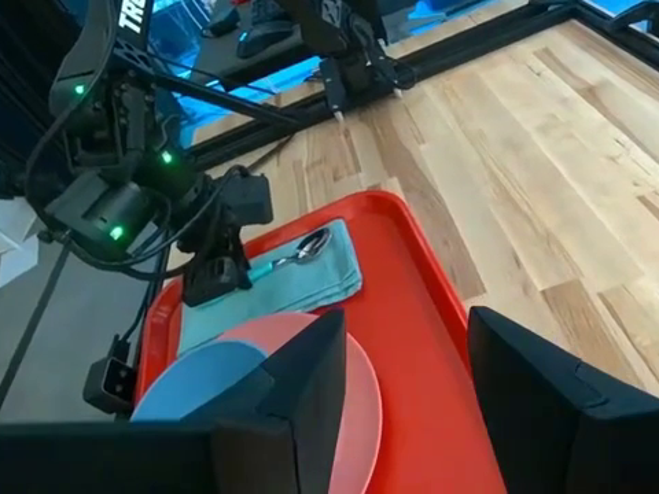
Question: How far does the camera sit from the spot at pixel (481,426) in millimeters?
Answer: 352 mm.

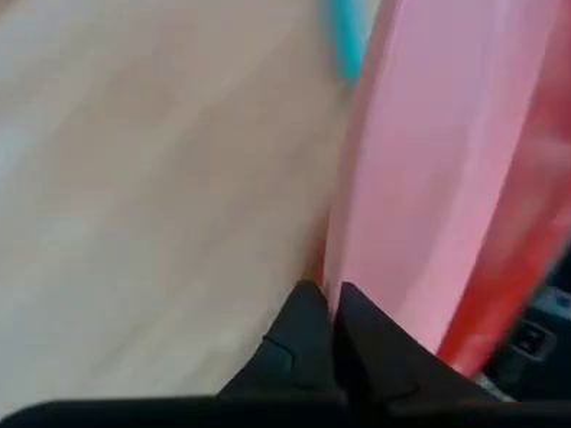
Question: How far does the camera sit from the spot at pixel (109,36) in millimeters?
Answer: 214 mm.

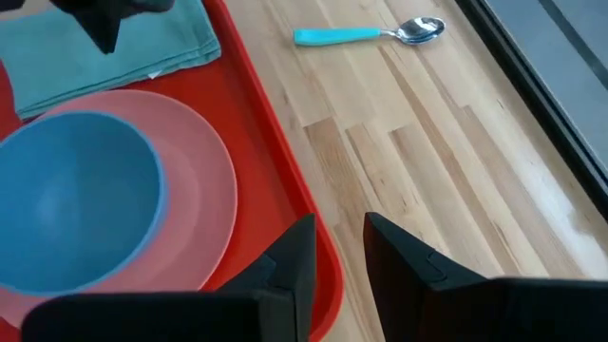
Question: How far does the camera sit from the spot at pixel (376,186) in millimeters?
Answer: 347 mm.

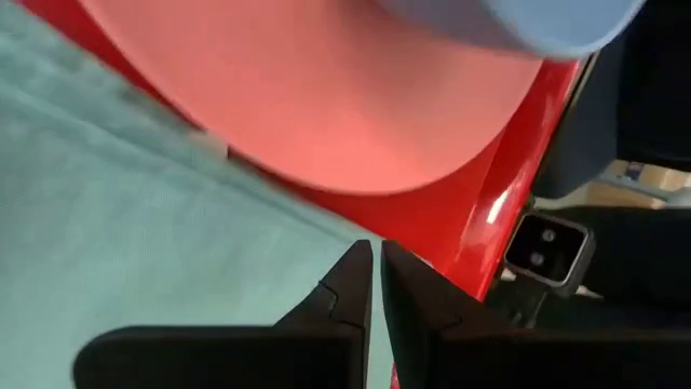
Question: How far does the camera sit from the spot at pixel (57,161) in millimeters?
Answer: 94 mm.

